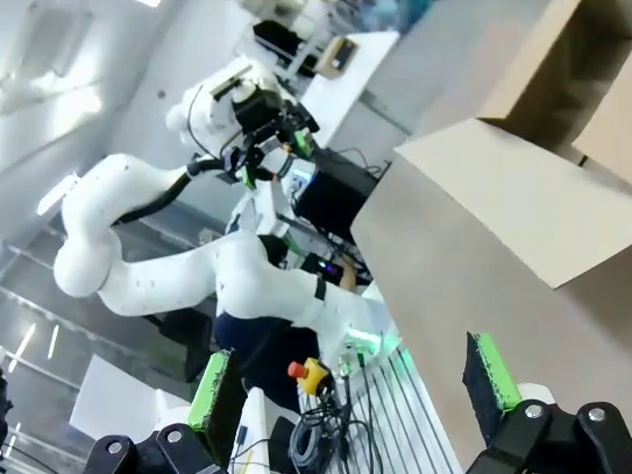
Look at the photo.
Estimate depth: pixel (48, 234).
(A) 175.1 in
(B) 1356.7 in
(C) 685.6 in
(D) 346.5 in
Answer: A
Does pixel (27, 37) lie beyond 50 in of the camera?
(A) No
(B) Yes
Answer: B
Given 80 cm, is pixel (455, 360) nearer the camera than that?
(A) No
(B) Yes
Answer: B
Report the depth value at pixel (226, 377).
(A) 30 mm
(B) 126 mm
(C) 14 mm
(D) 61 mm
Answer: B
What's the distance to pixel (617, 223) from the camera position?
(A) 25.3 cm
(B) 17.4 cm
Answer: A
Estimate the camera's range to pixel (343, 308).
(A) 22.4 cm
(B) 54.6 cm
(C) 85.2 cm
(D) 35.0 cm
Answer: C
